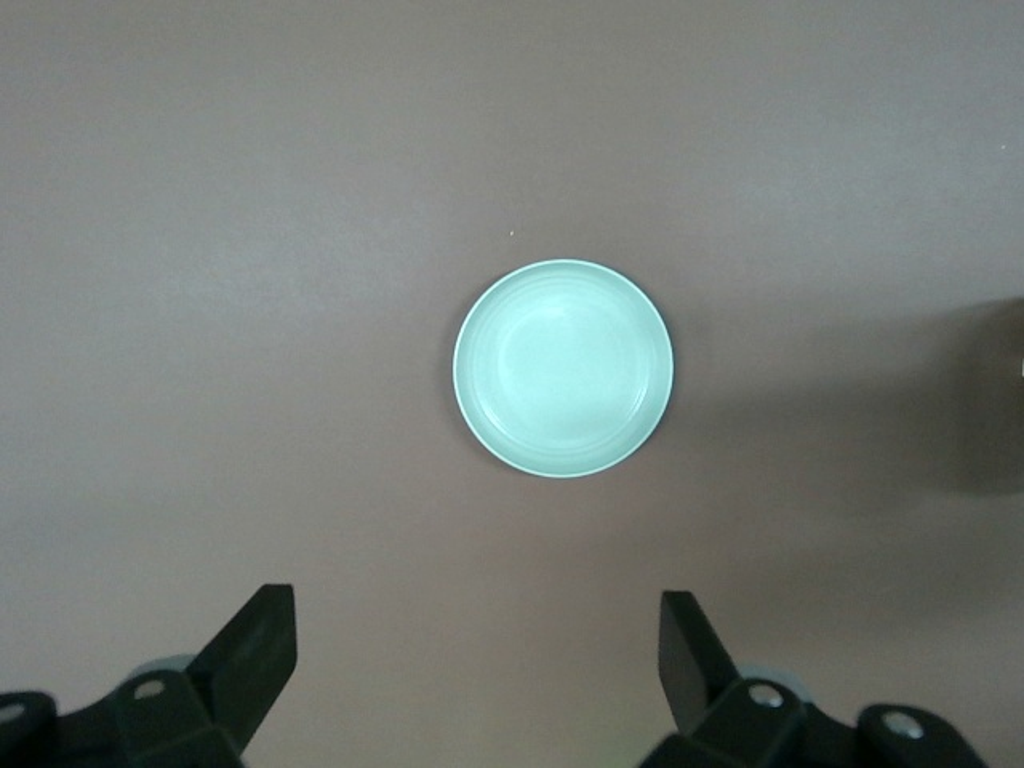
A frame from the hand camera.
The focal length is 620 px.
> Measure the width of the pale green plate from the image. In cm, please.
Maybe 18.5 cm.
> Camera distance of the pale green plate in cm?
About 53.8 cm from the camera.
